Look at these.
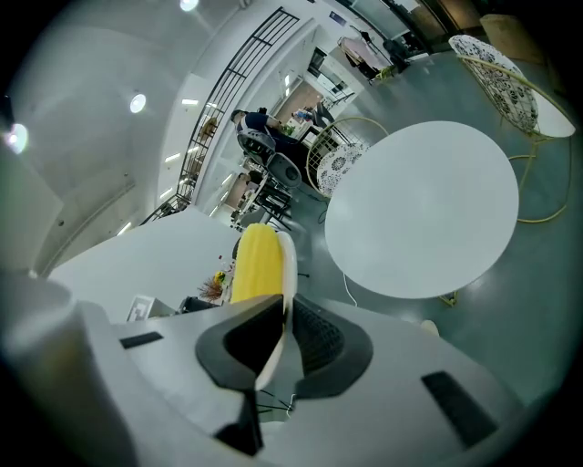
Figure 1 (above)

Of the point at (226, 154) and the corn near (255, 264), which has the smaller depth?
corn near (255, 264)
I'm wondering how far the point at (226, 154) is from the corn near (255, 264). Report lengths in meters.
5.36
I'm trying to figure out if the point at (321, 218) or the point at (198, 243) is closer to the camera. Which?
point at (321, 218)
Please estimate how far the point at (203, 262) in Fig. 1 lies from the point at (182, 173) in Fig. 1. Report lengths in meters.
4.32
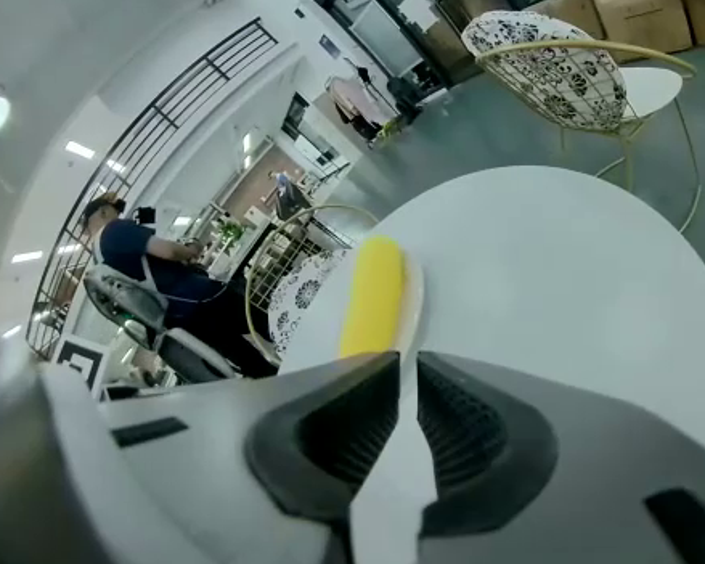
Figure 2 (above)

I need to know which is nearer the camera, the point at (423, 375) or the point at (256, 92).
point at (423, 375)
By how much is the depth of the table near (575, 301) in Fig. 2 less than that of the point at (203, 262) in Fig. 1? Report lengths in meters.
2.38
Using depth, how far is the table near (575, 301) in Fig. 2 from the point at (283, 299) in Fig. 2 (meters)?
0.83
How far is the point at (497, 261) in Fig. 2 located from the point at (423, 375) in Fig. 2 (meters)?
0.14
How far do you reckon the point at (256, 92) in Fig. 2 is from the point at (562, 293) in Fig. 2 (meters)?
5.43
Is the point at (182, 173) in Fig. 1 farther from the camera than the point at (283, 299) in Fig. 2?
yes
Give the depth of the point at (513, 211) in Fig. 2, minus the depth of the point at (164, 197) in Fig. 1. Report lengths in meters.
-4.17
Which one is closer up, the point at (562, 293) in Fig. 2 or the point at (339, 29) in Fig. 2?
point at (562, 293) in Fig. 2
